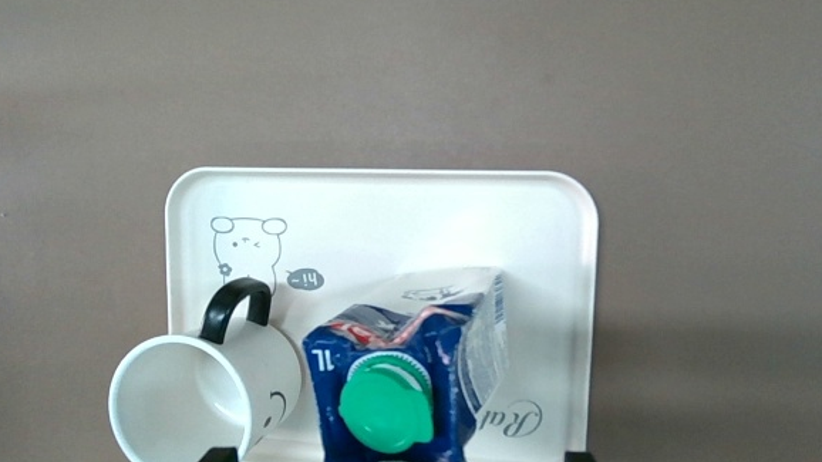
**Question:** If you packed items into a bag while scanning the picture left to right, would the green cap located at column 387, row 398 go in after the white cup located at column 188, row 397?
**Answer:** yes

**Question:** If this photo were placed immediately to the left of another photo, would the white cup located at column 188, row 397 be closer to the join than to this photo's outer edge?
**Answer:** no

